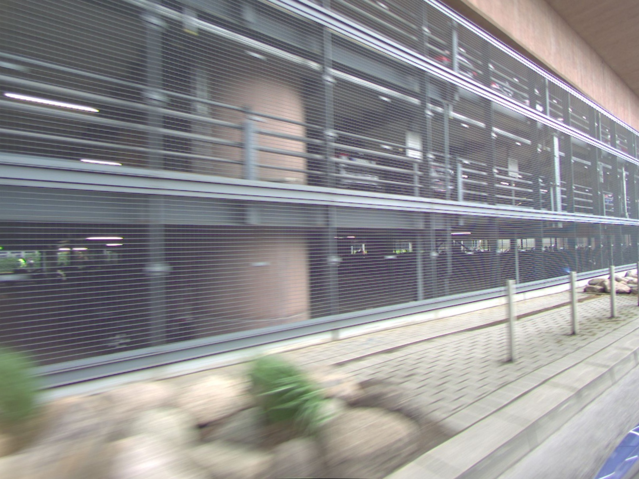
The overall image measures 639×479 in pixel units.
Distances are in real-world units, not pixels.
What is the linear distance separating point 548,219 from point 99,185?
430 inches

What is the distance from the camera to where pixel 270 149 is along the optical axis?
5.53 metres

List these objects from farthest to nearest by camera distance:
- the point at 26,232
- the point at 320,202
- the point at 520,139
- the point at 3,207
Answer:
1. the point at 520,139
2. the point at 320,202
3. the point at 3,207
4. the point at 26,232

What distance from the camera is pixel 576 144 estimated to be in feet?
45.4

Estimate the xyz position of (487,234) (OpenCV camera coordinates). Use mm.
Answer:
(3659, -116, 8613)

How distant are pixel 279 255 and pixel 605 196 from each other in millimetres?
13740

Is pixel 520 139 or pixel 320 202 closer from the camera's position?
pixel 320 202

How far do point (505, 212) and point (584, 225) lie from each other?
529 cm

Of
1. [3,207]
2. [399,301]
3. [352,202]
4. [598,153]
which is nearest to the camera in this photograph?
[3,207]

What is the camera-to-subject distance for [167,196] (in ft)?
15.4

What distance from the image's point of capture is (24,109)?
12.3ft

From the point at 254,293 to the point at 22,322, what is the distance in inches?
307

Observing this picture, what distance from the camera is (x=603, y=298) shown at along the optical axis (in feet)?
30.7

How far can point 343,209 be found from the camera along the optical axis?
6375 millimetres

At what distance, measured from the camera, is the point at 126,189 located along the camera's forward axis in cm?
405

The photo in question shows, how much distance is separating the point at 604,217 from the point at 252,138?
1380 centimetres

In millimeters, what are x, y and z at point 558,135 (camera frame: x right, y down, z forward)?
(7752, -3238, 12755)

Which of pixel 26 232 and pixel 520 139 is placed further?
pixel 520 139

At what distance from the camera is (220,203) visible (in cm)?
496

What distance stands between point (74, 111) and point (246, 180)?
1.90m

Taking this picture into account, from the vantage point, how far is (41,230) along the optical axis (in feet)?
11.8

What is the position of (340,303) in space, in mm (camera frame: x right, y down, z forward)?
(618, 1850, 11907)

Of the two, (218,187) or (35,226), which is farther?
(218,187)
